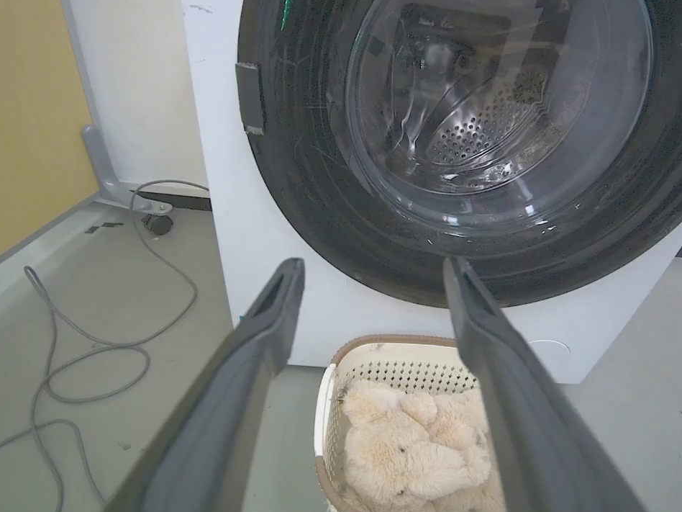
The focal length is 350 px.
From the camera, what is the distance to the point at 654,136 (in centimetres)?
32.4

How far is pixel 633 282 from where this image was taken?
0.452 meters

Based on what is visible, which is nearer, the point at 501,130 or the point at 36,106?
the point at 501,130

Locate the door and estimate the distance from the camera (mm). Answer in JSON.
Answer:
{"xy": [498, 104], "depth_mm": 386}

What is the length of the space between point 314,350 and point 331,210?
285 millimetres

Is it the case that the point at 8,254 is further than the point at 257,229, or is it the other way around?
the point at 8,254

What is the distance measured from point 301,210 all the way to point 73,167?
0.811 metres

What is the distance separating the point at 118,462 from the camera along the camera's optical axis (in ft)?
1.758

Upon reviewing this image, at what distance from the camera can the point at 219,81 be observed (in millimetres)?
358

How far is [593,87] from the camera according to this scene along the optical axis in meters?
0.348

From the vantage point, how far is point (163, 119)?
3.136 feet

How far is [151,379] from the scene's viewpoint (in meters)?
0.650

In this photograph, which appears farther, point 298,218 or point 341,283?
point 341,283

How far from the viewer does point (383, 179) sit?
435 millimetres

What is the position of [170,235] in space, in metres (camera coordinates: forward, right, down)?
(1.001, -0.455, -0.056)

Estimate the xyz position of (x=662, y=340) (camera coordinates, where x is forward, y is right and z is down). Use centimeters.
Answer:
(72.6, 74.6, 20.0)

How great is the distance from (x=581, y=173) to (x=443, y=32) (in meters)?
0.231

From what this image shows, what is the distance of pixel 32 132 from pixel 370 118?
2.646 feet
